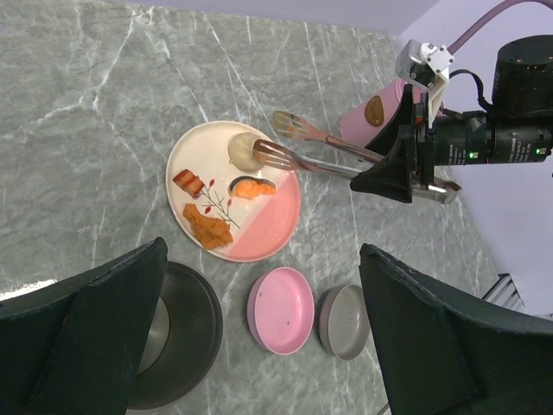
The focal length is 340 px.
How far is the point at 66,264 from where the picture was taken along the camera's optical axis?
35.2 centimetres

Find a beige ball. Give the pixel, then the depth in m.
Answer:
(244,150), 0.475 m

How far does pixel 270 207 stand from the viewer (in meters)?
0.506

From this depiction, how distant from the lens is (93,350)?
9.2cm

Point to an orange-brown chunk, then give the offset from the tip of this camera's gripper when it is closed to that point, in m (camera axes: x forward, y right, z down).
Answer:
[210,229], offset (0.255, -0.072, 0.006)

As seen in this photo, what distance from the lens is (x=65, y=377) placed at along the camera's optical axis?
8.0 centimetres

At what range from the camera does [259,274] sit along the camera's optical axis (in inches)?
18.71

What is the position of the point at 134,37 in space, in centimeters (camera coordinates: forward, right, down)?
(47.0, -19.8, -24.1)

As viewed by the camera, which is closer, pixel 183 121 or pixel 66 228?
pixel 66 228

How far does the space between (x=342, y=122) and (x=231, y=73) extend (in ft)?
0.786

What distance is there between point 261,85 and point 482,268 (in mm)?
682

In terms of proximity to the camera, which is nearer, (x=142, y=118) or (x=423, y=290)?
(x=423, y=290)

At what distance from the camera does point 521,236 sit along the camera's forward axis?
33.01 inches

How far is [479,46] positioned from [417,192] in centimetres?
63.0

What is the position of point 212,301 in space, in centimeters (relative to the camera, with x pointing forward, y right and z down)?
(27.9, -5.1, 7.5)

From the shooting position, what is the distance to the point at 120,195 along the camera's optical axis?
0.401m

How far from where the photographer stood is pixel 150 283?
0.132 meters

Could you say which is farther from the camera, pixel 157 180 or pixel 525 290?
pixel 525 290

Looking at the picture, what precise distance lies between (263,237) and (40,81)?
333 millimetres
